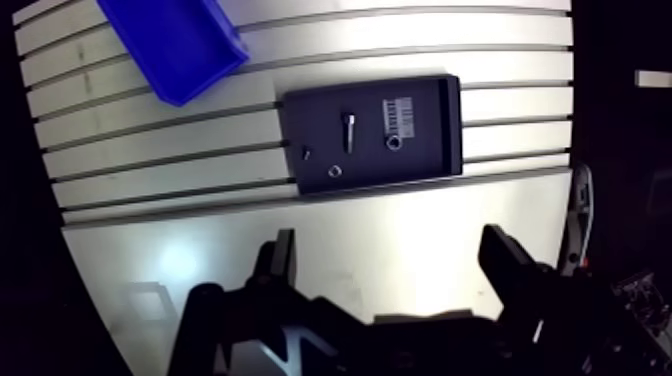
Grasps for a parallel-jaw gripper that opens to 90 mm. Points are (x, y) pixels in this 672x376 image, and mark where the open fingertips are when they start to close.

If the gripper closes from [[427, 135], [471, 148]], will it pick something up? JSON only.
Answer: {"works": true}

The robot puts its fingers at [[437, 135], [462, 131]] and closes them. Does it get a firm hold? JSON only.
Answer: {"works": true}

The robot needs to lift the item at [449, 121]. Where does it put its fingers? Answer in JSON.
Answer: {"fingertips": [[432, 129], [466, 138]]}

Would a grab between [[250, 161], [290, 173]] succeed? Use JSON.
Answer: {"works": false, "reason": "misses"}

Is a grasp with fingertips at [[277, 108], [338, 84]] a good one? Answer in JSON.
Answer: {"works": false, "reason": "blocked"}

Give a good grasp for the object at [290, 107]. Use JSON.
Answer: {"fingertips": [[280, 139], [307, 140]]}

